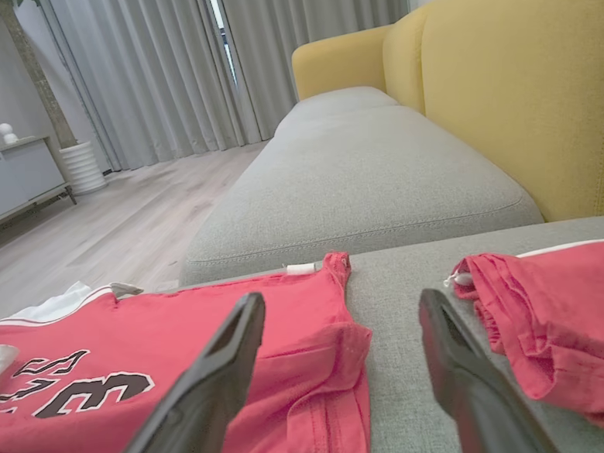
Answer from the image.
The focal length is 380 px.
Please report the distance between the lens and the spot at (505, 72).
0.66 m

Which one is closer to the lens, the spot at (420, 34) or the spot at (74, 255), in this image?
the spot at (420, 34)

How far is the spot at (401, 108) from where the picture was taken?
1.36 m

